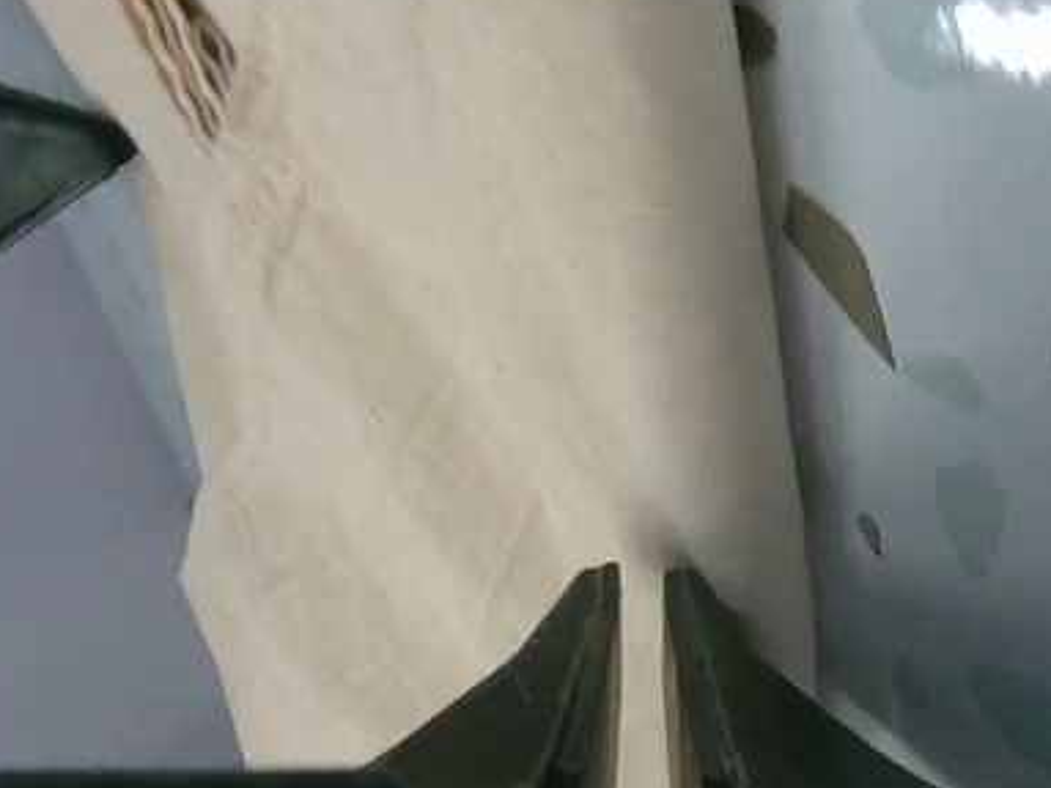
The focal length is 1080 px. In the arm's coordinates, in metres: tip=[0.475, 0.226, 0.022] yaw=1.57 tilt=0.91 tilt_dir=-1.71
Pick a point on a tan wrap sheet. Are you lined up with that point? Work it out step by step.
Tan wrap sheet: at (459, 245)
Spot straight below the gripper: (640, 591)
Offset right in the image ≈ -0.041 m
Offset up in the image ≈ 0.034 m
Image right, in the arm's axes = (cos(yaw), sin(yaw)) = (cos(1.57), sin(1.57)) = (0.001, 1.000)
Image up, in the arm's axes = (-sin(yaw), cos(yaw)) = (-1.000, 0.001)
Move = offset right × image right + offset up × image up = -0.041 × (0.001, 1.000) + 0.034 × (-1.000, 0.001) = (-0.034, -0.041) m
Goal = tip + move = (0.475, 0.226) + (-0.034, -0.041) = (0.441, 0.185) m
Distance to move = √((-0.034)² + (-0.041)²) = 0.053 m
Lined up (within 0.02 m)? 0.053 ≥ 0.02, so no
